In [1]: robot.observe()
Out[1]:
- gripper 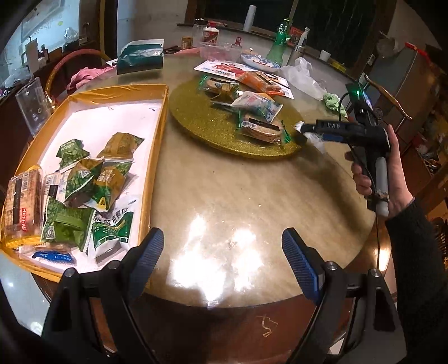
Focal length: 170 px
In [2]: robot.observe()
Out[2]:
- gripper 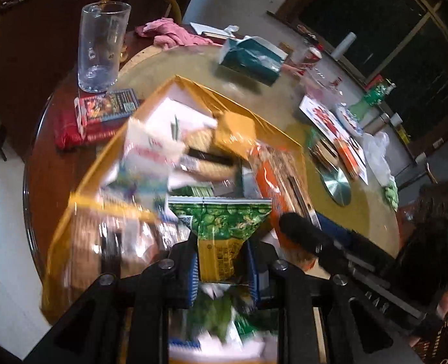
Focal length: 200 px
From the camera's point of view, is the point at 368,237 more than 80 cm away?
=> No
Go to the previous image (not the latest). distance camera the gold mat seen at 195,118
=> Approximately 30.2 cm
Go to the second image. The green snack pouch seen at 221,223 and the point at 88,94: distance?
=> Approximately 32.8 cm
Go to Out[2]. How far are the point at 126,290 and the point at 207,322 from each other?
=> Approximately 9.4 cm
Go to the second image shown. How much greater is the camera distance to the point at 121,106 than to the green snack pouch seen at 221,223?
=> Approximately 14.1 cm
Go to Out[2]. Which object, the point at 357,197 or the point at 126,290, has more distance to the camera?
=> The point at 357,197
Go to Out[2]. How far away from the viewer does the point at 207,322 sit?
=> Approximately 12.9 cm
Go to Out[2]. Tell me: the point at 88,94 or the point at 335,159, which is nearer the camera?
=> The point at 88,94
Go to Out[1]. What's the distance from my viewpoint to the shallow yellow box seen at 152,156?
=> Approximately 17.0 cm
